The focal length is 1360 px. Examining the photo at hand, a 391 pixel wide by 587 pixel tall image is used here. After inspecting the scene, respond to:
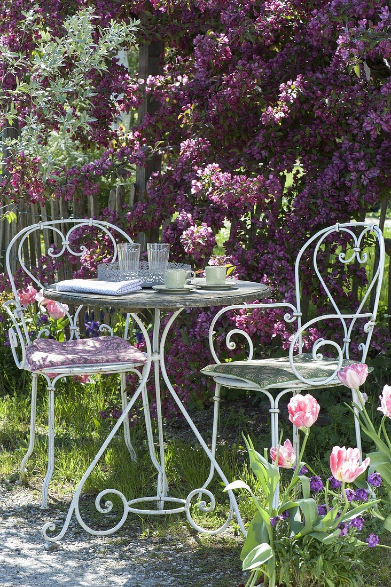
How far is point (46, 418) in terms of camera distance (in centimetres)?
718

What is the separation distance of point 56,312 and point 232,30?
1.60 m

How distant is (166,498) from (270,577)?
142 centimetres

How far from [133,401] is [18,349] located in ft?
10.7

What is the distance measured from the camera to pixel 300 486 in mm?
4687

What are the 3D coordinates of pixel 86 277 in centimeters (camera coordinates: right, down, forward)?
(-57, -8, 718)

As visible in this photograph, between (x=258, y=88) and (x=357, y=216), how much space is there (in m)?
0.81

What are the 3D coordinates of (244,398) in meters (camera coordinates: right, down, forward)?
(0.28, 0.60, 7.77)

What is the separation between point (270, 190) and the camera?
20.2 ft

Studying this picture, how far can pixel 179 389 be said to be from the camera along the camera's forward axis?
6717mm

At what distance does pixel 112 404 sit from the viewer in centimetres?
728

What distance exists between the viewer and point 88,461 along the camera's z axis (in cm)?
616

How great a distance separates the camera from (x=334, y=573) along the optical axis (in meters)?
3.88

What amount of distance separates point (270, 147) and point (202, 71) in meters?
0.50

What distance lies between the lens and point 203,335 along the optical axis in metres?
6.41

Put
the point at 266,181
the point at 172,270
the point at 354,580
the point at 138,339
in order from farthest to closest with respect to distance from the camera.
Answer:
the point at 138,339 > the point at 266,181 > the point at 172,270 > the point at 354,580

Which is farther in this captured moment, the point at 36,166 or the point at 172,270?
the point at 36,166

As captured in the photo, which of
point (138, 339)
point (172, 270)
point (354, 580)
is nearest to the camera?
point (354, 580)

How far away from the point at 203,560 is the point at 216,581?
0.98 feet

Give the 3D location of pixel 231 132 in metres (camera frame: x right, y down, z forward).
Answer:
(0.18, -0.82, 6.92)

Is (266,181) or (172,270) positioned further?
(266,181)

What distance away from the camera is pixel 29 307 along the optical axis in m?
8.41

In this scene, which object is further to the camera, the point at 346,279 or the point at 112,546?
the point at 346,279
